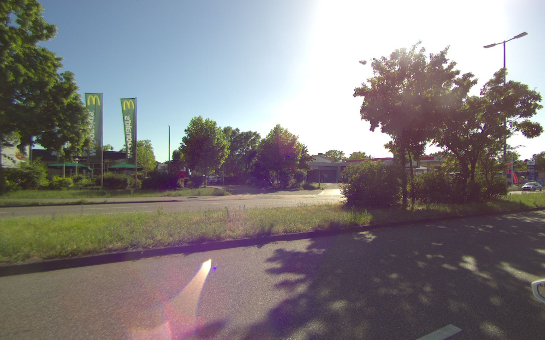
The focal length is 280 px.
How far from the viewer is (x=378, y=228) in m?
7.80

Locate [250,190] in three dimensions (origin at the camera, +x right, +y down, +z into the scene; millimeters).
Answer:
(-2593, 1910, 30449)

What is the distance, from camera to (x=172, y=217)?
26.0ft

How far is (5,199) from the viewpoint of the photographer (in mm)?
16411

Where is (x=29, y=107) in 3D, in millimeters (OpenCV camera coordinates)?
(-17789, -4536, 20329)

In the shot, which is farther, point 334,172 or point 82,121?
point 334,172

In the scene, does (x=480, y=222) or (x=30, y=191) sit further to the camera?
(x=30, y=191)

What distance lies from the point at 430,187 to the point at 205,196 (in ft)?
53.8

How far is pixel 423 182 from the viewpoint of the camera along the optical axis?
13105mm

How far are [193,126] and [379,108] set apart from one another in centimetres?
2566

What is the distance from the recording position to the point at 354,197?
11.6 metres

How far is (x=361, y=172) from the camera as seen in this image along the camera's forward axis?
1165 centimetres

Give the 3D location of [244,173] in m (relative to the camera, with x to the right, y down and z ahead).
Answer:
(-5.99, 0.33, 55.84)

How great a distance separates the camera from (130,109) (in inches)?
1140

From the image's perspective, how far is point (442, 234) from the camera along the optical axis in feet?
23.8

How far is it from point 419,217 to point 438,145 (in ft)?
21.7

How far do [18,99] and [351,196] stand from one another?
26.0 meters

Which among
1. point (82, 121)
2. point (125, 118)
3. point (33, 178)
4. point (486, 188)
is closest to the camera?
point (486, 188)

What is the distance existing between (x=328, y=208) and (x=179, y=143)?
26.0 meters

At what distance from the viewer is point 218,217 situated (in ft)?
25.0

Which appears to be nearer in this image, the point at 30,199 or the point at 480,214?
the point at 480,214

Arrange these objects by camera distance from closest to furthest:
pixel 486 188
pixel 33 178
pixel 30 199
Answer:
pixel 486 188
pixel 30 199
pixel 33 178

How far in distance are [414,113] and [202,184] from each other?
25.3 metres
